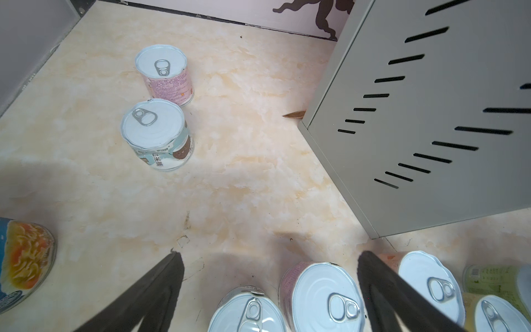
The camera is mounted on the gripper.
- how far left-right is the pink-labelled can located at (x=161, y=61) relative to the hand
I need it in cm. Return JSON. Use signs: + is left.
- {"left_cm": 16.3}
- How much more must the gripper move forward for its fingers to be level with the pink-labelled can located at (x=161, y=61)? I need it in cm. Return JSON.
- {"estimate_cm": 26.1}
- Tell me whether the hand should shift up or down, as the wrist camera sees it, to point at the pink-labelled can located at (x=161, y=61). Return JSON.
- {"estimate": "up"}
